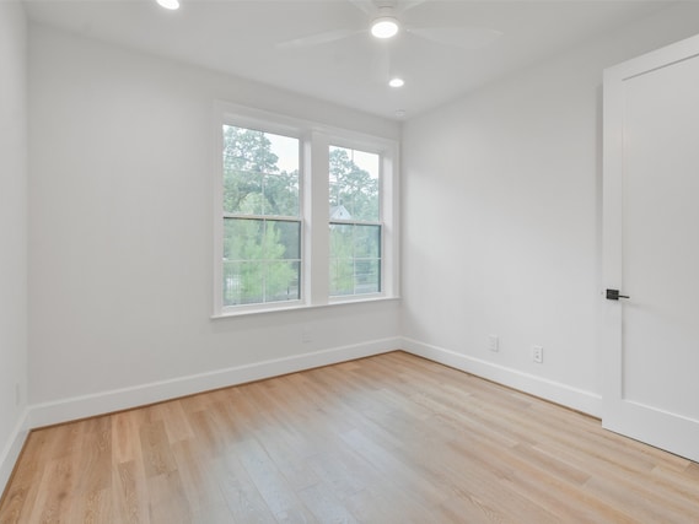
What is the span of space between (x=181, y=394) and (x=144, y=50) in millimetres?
2688

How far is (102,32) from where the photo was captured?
2.41 metres

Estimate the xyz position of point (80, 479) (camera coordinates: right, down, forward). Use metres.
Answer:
(-1.40, 1.13, 1.81)

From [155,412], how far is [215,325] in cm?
76

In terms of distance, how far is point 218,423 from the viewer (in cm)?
240

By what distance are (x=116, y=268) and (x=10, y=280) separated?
0.66 m

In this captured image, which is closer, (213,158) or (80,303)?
(80,303)

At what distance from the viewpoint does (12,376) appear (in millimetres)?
1982

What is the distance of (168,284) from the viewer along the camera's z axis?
278 cm

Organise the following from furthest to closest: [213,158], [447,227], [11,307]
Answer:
[447,227] > [213,158] > [11,307]

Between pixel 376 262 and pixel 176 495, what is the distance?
9.82ft

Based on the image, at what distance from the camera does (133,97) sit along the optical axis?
2631mm

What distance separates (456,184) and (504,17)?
151cm

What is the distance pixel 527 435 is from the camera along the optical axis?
2.28m

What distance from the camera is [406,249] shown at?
4143 millimetres

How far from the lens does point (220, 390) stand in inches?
117

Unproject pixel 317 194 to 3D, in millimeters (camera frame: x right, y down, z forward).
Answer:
(-325, -683, 3534)

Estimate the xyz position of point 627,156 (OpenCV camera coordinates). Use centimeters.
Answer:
(178, -68, 226)

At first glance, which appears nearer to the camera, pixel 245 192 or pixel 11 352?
pixel 11 352

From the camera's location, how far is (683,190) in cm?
205

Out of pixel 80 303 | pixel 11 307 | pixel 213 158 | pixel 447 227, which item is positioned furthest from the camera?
pixel 447 227

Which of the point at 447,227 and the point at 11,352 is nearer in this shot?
the point at 11,352

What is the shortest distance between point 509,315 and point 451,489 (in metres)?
1.76
